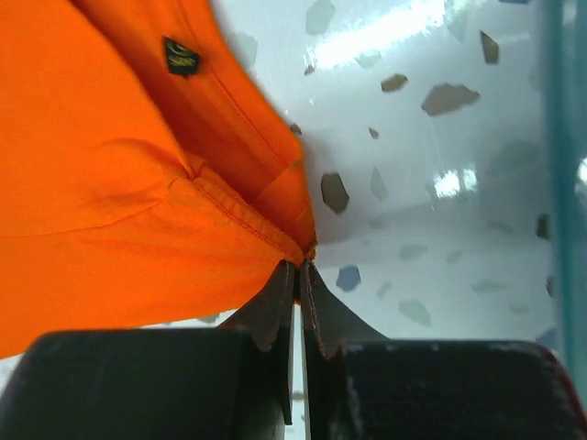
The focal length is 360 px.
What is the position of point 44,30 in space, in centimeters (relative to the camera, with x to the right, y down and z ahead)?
(-12.0, -9.2, 16.7)

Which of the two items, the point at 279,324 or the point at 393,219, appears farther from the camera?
the point at 393,219

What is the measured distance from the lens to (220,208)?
16.8 centimetres

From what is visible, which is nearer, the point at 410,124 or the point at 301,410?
the point at 410,124

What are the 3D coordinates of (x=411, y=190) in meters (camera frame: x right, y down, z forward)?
(0.049, -0.016, 0.160)

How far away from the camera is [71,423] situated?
0.029 m

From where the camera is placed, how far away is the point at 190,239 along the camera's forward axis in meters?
0.185

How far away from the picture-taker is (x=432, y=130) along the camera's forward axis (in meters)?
0.149

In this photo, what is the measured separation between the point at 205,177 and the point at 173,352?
0.480 feet

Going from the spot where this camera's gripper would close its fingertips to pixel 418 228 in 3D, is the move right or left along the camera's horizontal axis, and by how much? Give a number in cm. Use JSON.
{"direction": "right", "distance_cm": 5.6}

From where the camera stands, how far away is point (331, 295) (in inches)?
4.06

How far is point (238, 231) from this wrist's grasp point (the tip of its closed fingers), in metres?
0.040

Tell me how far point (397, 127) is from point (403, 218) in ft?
0.135

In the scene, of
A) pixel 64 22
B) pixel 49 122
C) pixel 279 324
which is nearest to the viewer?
pixel 279 324

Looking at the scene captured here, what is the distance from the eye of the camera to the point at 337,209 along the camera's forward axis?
17.2 cm

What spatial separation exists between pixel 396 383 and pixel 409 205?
140 millimetres

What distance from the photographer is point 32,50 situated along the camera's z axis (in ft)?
0.566

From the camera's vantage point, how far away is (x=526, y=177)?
147mm

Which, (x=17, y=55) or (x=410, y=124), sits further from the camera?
(x=17, y=55)

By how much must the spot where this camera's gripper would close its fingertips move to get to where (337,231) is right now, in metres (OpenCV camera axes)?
(0.019, -0.015, 0.027)

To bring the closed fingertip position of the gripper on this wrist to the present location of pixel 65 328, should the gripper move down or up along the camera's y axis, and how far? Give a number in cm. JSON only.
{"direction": "down", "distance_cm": 5.0}

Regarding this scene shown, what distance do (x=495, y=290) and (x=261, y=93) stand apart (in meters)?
0.141

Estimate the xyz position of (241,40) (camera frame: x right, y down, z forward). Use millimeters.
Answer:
(-25, -80, 154)

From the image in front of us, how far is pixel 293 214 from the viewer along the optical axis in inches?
6.82

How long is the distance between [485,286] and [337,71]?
4.67 inches

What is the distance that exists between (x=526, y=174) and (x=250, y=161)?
0.119m

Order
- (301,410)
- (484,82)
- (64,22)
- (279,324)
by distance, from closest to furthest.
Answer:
(279,324), (484,82), (64,22), (301,410)
